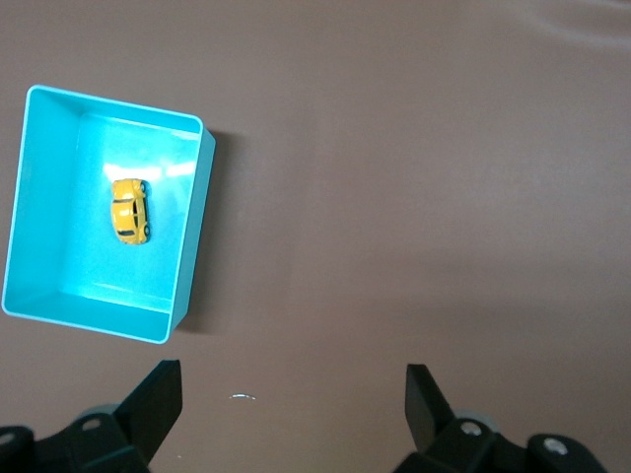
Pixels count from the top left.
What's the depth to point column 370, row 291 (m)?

0.633 m

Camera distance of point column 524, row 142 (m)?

0.612 m

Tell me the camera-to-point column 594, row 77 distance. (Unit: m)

0.604 m

